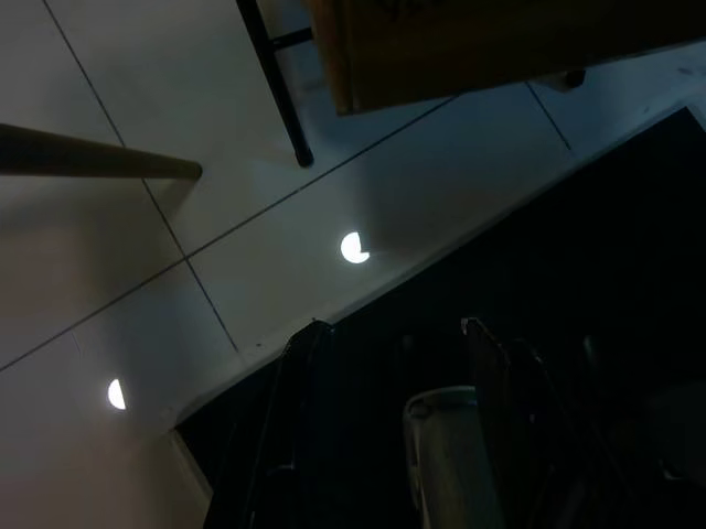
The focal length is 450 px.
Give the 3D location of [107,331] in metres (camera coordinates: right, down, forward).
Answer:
(-0.412, 0.104, 0.738)

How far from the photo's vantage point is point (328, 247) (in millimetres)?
709

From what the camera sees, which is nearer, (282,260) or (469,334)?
(469,334)

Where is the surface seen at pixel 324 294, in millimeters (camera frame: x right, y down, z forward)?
(-51, 42, 706)

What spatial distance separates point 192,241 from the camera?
0.73 metres

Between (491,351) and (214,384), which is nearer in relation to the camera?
(491,351)

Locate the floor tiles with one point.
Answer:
[131,276]

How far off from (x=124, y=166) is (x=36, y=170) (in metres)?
0.14

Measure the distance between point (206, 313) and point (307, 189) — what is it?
0.846 ft

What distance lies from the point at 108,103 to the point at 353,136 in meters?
0.41

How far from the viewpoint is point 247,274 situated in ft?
2.37

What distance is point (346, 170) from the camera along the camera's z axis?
70.2cm

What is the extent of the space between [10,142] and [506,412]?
16.65 inches

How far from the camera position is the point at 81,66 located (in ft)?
2.45

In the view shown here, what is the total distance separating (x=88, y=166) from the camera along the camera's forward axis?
447mm

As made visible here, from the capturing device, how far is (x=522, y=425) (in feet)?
0.25

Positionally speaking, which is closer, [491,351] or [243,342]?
[491,351]

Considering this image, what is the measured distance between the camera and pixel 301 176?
70.6cm
